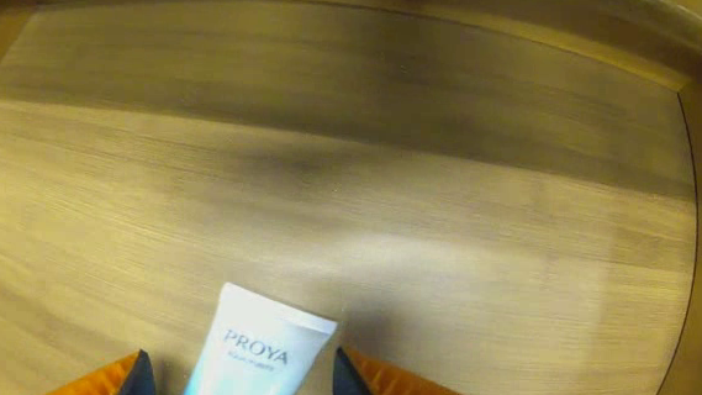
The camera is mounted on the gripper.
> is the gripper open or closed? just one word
open
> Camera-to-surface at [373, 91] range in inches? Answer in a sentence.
Its depth is about 8.2 in.
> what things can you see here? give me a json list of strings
["white and light blue proya tube", "wooden surface with raised edges", "orange and black gripper fingers"]
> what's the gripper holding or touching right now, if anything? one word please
nothing
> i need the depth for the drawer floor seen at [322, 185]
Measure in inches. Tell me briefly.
Somewhere near 7.3 in.
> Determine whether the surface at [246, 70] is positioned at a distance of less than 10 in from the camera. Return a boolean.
true
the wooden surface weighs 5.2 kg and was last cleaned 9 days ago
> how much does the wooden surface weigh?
5.2 kg
